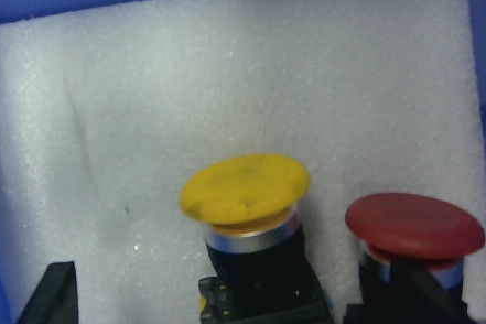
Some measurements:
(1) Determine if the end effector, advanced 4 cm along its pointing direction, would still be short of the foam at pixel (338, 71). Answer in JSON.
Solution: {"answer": false}
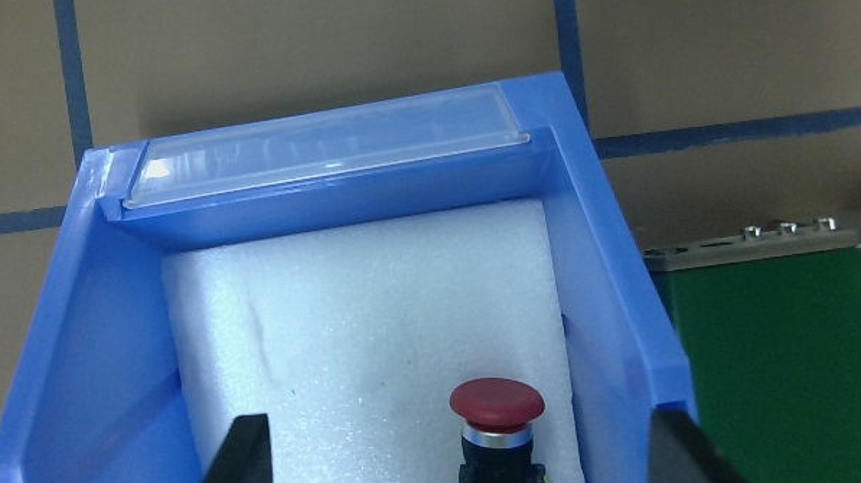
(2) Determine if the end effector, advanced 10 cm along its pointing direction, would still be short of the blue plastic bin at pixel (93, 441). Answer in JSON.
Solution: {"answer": false}
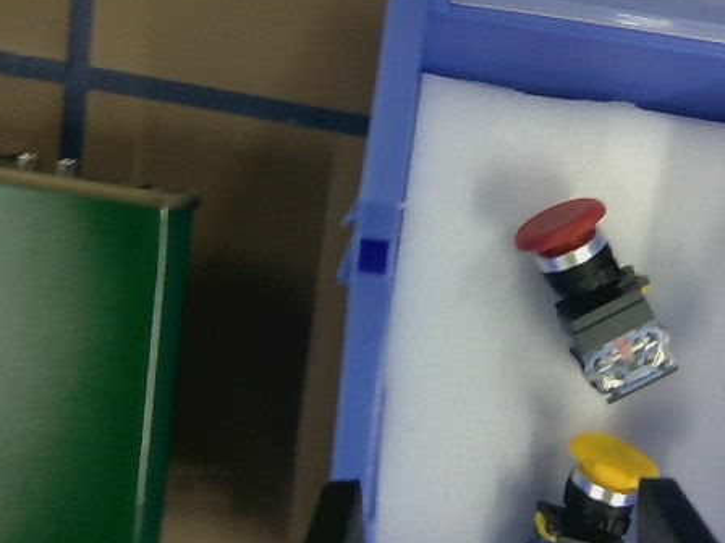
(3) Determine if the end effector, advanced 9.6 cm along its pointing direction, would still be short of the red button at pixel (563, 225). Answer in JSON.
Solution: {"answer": true}
